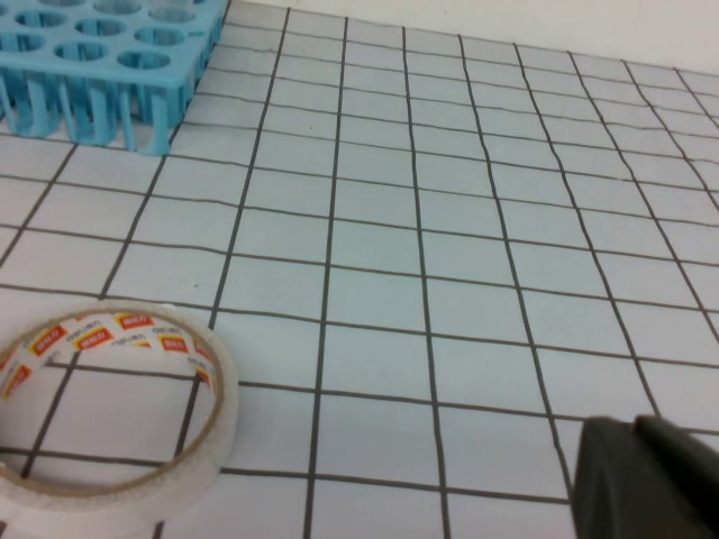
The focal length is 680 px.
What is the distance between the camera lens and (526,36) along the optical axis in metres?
0.613

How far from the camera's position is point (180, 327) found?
0.919 ft

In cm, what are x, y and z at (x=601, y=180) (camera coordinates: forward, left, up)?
(46.3, -17.0, 6.6)

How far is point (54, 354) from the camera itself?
26.7 centimetres

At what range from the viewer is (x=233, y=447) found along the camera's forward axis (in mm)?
266

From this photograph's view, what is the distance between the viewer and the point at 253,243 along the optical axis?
358 millimetres

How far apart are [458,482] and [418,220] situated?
0.562ft

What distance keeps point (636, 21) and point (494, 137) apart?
228 mm

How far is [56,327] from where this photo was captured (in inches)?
10.30

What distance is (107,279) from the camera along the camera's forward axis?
12.68 inches

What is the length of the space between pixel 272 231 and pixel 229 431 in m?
0.139

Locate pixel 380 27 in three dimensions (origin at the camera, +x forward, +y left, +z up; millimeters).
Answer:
(598, -26, 219)

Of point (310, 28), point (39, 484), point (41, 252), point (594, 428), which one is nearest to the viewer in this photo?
point (594, 428)

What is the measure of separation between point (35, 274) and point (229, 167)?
0.434 feet

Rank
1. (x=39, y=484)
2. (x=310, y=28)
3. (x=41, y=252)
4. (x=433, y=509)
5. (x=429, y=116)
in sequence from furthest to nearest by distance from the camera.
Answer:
(x=310, y=28) > (x=429, y=116) > (x=41, y=252) > (x=433, y=509) > (x=39, y=484)

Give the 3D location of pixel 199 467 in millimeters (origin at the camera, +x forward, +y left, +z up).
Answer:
(242, 53, -68)

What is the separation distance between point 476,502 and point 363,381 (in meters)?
0.070

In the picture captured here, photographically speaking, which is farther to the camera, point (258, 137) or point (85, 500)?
point (258, 137)

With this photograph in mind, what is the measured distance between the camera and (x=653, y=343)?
1.143 feet

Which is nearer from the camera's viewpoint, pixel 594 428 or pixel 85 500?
pixel 594 428

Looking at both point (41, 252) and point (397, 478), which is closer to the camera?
point (397, 478)

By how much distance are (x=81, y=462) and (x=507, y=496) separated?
16.1 centimetres

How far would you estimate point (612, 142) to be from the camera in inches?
19.92
